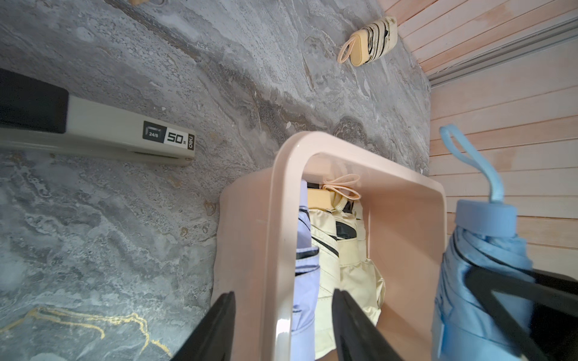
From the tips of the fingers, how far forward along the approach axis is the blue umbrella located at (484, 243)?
53 mm
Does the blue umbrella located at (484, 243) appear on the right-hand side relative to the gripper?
yes
